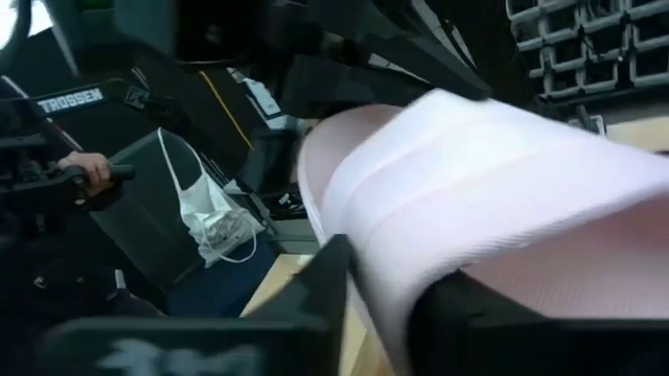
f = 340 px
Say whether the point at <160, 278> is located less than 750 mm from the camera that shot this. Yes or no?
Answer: no
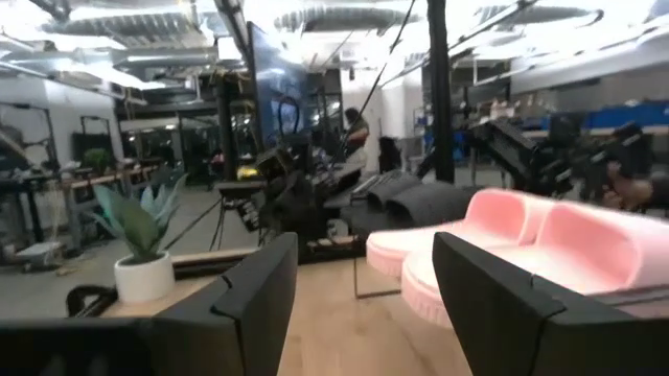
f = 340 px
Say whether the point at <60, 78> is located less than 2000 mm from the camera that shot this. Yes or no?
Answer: no
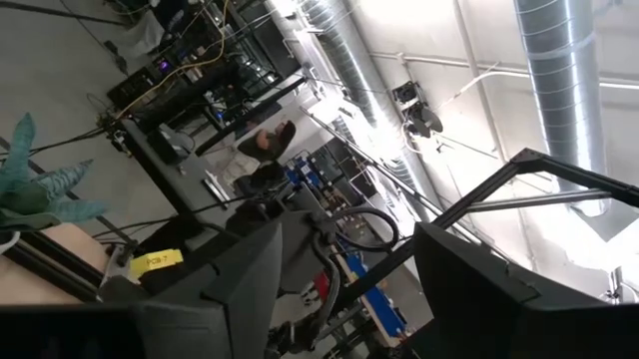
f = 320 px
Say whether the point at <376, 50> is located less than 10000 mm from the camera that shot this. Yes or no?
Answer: yes
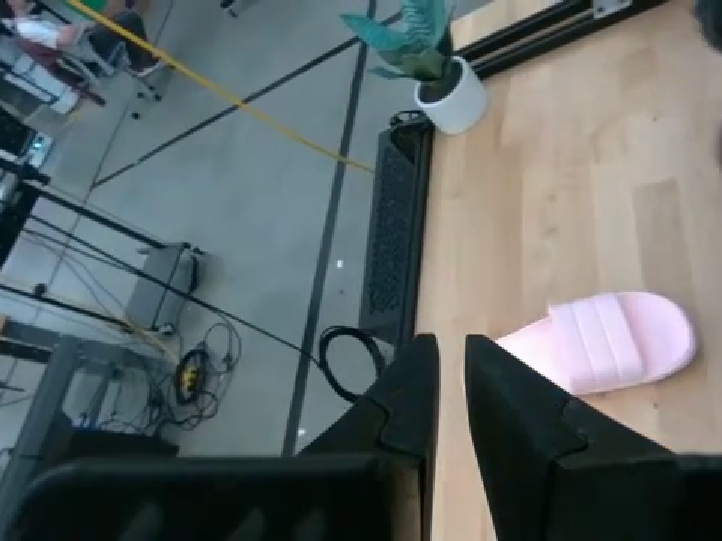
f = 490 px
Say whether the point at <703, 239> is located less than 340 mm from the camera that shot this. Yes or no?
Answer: no
